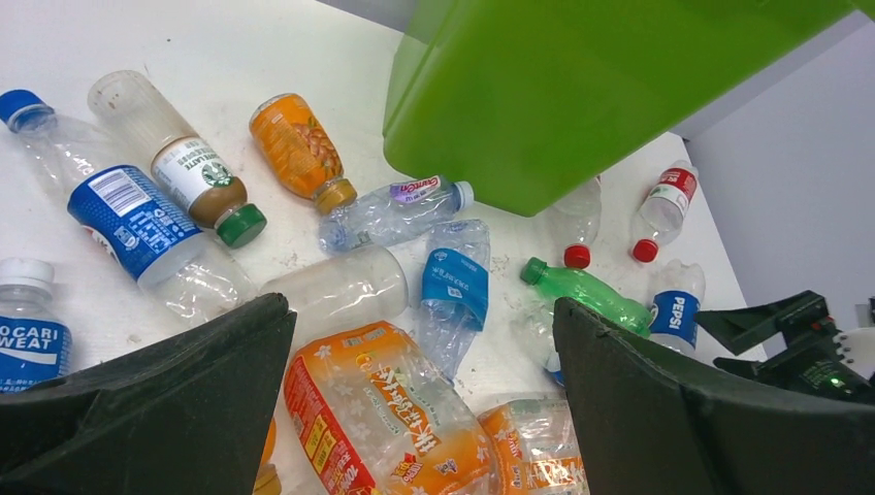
With respect to the gripper, is the orange-labelled bottle near x=293, y=141 located on the left or on the right?
left

How far ahead of the fingertips is the green bottle near x=560, y=283, measured along the gripper's pointing direction, in millimeters?
227

How much do the fingers need to go left or right to get in line with the green bottle near x=560, y=283, in millimeters?
right 151

How far is the orange-labelled bottle near x=293, y=141 in front of your fingers, counting only the direction they point, in millimeters?
259

